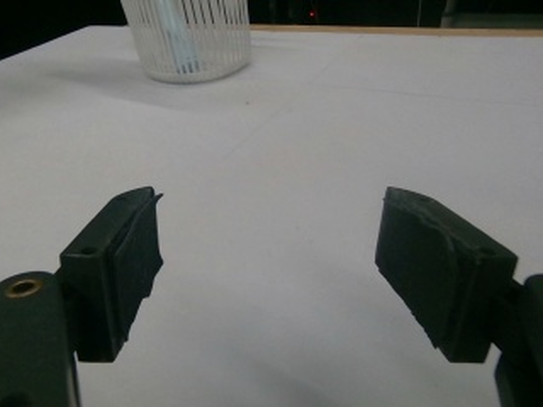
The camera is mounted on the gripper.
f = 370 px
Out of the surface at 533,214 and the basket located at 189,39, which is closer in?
The surface at 533,214
